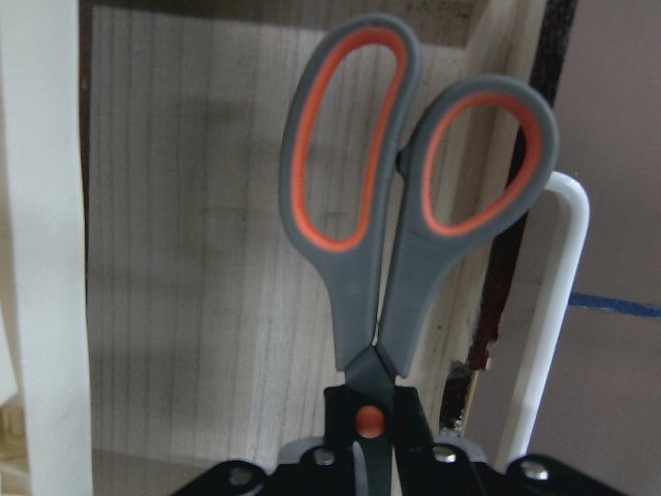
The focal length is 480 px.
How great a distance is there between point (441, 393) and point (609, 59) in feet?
0.82

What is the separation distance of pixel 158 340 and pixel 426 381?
0.14m

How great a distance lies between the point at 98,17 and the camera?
21.3 cm

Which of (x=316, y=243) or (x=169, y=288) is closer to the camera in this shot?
(x=316, y=243)

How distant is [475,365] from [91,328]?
196 mm

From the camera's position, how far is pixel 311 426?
25.3 cm

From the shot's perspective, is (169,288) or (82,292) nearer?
(82,292)

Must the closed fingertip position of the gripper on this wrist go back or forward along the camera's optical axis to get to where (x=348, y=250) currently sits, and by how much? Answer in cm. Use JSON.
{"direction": "back", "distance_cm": 2.0}

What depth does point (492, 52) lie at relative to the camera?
200 millimetres

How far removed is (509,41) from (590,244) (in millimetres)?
193

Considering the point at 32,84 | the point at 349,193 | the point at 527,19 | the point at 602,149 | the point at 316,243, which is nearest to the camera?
the point at 32,84

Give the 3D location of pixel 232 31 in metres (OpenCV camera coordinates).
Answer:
(-0.045, -0.094, 0.208)

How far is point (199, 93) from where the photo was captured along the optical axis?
0.22 meters

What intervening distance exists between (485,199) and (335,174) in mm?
68

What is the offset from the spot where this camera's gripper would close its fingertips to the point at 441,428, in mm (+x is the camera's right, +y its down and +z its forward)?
(30, 12, 26)

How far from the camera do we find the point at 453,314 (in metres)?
0.19

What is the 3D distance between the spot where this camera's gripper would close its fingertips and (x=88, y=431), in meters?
0.10

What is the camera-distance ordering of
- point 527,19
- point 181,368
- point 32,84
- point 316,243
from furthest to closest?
point 181,368, point 527,19, point 316,243, point 32,84

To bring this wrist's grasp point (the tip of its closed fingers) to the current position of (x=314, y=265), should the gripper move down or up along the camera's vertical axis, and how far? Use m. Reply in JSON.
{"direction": "up", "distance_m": 0.053}

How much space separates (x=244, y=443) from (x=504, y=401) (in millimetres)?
212

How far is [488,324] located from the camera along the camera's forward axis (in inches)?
6.40

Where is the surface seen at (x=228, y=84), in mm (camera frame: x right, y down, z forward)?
(-48, -73, 214)

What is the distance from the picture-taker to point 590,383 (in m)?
0.36

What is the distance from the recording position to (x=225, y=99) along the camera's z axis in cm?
21.5

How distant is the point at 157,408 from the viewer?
260mm

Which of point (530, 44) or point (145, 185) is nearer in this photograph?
point (530, 44)

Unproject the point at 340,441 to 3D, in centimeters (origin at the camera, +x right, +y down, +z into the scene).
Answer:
(0.1, 5.0, 12.3)
